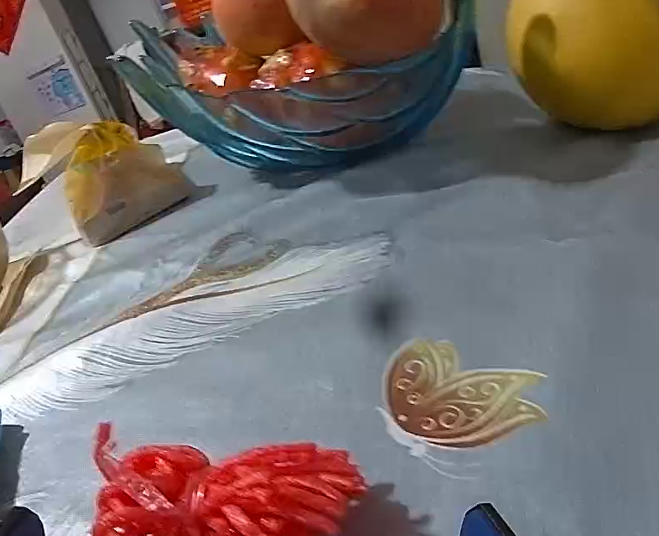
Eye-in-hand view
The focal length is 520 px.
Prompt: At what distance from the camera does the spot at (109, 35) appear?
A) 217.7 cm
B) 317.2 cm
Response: A

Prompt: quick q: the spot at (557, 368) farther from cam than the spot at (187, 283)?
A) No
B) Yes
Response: A

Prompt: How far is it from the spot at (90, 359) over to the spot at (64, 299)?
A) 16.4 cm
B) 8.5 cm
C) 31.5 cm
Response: B

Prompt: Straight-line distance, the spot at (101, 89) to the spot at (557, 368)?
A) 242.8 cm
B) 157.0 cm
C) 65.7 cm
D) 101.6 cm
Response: A

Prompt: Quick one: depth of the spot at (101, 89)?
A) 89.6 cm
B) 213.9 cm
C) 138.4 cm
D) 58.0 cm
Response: B

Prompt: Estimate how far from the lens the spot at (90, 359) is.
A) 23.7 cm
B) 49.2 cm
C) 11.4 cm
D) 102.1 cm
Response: A

